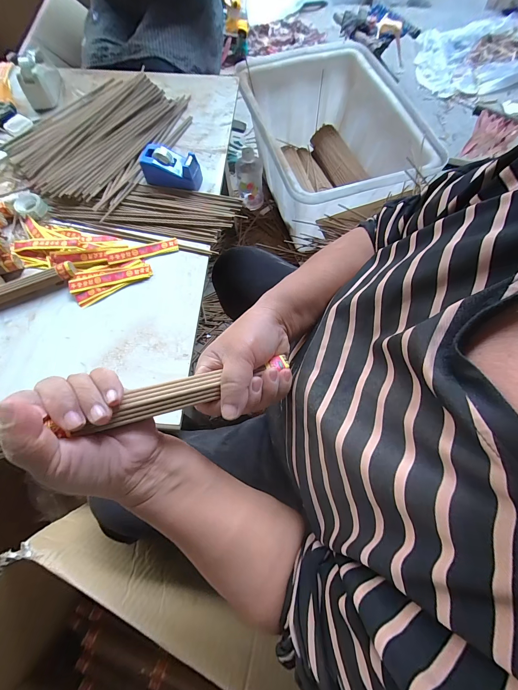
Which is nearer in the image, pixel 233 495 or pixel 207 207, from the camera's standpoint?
pixel 233 495

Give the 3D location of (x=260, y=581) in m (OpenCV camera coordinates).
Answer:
(0.001, 0.184, 0.219)

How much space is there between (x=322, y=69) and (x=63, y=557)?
1.343 meters

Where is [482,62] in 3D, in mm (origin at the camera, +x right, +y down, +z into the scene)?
(1029, -1306, 1299)

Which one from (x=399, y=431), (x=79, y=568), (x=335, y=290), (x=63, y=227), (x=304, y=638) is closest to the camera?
(x=399, y=431)

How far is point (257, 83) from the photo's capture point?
2.852 ft

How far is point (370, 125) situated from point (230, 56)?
873 mm

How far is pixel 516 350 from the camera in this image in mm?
147

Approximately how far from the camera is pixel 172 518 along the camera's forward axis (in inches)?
8.59

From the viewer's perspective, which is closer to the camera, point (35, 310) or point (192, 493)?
point (192, 493)

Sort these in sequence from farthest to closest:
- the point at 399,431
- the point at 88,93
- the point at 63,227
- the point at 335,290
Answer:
1. the point at 88,93
2. the point at 63,227
3. the point at 335,290
4. the point at 399,431

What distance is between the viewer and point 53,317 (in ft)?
1.477

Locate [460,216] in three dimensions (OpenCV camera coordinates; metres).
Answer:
(0.139, -0.089, 0.195)

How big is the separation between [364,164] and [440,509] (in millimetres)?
1092

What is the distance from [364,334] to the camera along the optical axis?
0.228 meters

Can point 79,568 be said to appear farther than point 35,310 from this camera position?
No

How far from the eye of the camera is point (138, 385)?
411mm

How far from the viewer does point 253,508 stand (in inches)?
9.69

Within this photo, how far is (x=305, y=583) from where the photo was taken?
21.4cm

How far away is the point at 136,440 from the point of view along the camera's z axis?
0.684 feet

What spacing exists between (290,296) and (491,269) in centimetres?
15.8

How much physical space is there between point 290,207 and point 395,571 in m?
0.883

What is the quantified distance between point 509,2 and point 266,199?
1731 mm
